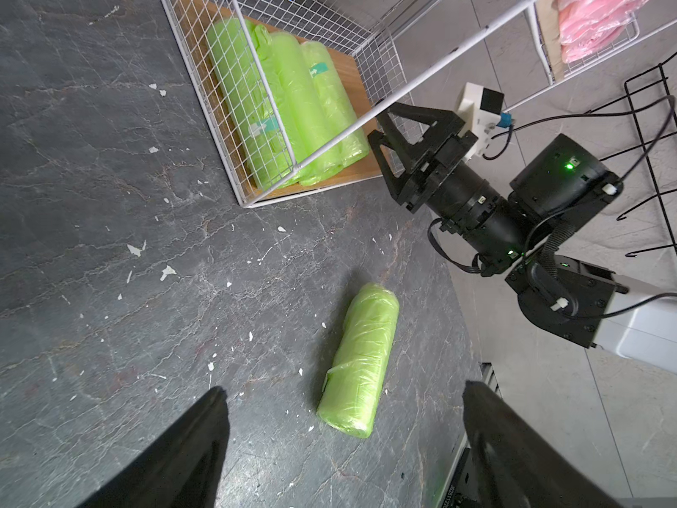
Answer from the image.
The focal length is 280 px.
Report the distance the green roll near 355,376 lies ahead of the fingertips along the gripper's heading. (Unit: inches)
about 4.8 inches
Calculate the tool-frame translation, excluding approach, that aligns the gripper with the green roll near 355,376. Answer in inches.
right by 0.3 inches / down by 5.3 inches
